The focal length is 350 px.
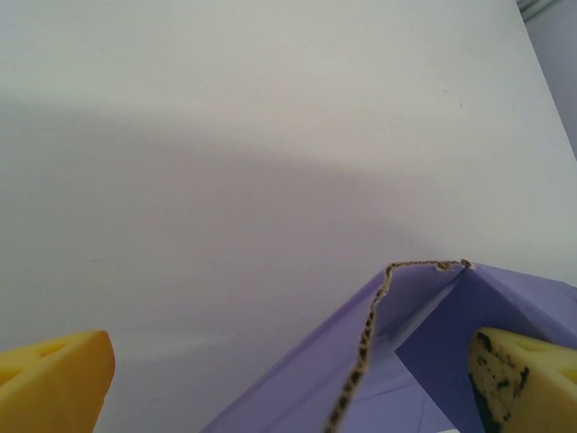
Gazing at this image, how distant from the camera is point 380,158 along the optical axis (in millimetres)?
293

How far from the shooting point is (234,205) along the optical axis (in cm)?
21.1

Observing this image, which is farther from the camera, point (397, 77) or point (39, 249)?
point (397, 77)

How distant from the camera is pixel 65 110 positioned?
0.576 ft

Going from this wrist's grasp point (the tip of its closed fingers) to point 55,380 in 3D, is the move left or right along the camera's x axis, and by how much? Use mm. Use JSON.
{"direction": "left", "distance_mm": 51}

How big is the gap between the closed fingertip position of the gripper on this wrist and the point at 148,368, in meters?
0.103

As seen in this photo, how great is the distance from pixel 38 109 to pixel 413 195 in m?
0.267

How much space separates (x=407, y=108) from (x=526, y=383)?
0.303 meters

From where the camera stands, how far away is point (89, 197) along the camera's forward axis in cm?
17.1

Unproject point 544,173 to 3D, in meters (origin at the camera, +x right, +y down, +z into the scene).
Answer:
(0.342, -0.056, 0.461)

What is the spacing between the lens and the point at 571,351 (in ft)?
0.248

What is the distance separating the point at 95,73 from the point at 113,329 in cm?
13.4

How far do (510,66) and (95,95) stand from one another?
552 mm

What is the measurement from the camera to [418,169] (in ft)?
1.040

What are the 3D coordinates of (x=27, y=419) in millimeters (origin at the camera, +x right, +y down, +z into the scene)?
(-50, 39, 67)

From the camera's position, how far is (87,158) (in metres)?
0.175

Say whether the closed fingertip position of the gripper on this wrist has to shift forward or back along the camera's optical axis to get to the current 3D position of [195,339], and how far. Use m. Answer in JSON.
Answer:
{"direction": "forward", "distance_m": 0.085}

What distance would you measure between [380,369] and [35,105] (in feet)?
0.786

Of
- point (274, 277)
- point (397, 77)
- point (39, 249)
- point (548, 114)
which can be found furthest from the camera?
point (548, 114)

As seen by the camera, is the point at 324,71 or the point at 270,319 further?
the point at 324,71

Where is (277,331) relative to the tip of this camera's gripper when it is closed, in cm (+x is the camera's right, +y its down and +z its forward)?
(-0.7, 3.1, 10.9)

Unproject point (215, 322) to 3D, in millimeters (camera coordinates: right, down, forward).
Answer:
(-36, 56, 186)

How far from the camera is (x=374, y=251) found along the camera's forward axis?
0.260 meters

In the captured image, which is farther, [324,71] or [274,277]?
[324,71]

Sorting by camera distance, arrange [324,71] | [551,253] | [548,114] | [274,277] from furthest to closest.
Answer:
[548,114] > [551,253] > [324,71] > [274,277]

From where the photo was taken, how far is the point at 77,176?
0.559ft

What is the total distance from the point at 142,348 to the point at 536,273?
15.68 inches
